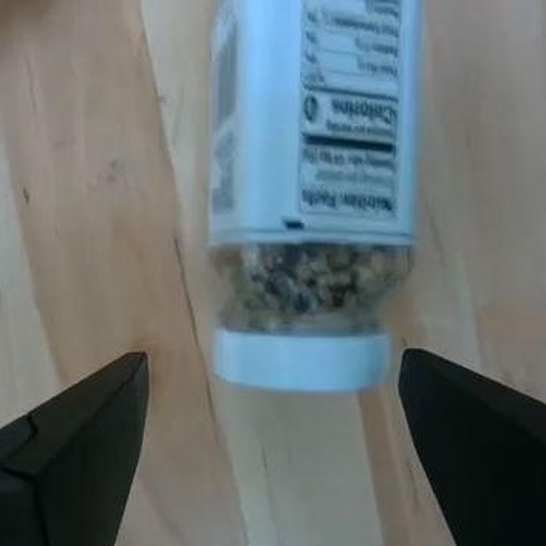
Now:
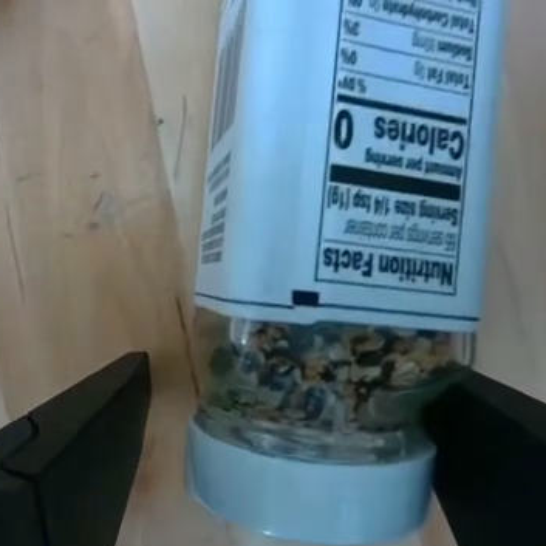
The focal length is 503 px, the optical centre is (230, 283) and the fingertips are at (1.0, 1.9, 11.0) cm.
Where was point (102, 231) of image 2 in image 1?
[117, 183]
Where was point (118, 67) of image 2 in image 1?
[131, 56]
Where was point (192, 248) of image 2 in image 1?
[190, 195]
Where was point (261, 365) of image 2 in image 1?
[265, 277]
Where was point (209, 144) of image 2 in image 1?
[211, 119]
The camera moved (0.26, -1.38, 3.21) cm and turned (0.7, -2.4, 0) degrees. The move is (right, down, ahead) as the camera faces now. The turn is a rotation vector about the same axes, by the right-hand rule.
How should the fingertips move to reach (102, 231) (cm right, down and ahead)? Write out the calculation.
Match in image 1: (117, 183)
Lens distortion: small
Corrected for the turn = (117, 183) rotated by (-0.7, 2.4, 0) degrees = (139, 190)
Shift in y = 190 - 231 = -41 px
Pixels from centre = 190 - 283 = -93 px
Depth = (focal length × move down - pixels from centre × move ahead) / shift = (503 × (-1.38) - (-93) × 3.21) / (-41) = (-694.14 - (-298.53)) / (-41) = -395.61 / (-41) = 9.6 cm
Right of the camera = (x - centre x) × depth / focal length = (102 - 230) × 9.6 / 503 = -2.4 cm
Down from the camera = (y - centre y) × depth / focal length = (231 - 283) × 9.6 / 503 = -1.0 cm
From the fingertips = (right, down, depth) - fingertips = (-2.4, -1.0, 9.6) - (1.0, 1.9, 11.0) = (-3.4, -2.9, -1.4) cm
Between the fingers? no
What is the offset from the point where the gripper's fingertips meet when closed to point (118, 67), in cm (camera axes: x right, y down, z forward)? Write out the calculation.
Match in image 1: (131, 56)
Lens distortion: small
Corrected for the turn = (131, 56) rotated by (-0.7, 2.4, 0) degrees = (153, 65)
Shift in x = 153 - 118 = 35 px
Pixels from centre = 153 - 230 = -77 px
Depth = (focal length × move right - pixels from centre × move ahead) / shift = (503 × 0.26 - (-77) × 3.21) / 35 = (130.78 - (-247.17)) / 35 = 377.95 / 35 = 10.8 cm
Right of the camera = (x - centre x) × depth / focal length = (118 - 230) × 10.8 / 503 = -2.4 cm
Down from the camera = (y - centre y) × depth / focal length = (67 - 283) × 10.8 / 503 = -4.6 cm
From the fingertips = (right, down, depth) - fingertips = (-2.4, -4.6, 10.8) - (1.0, 1.9, 11.0) = (-3.4, -6.5, -0.2) cm
Between the fingers? no
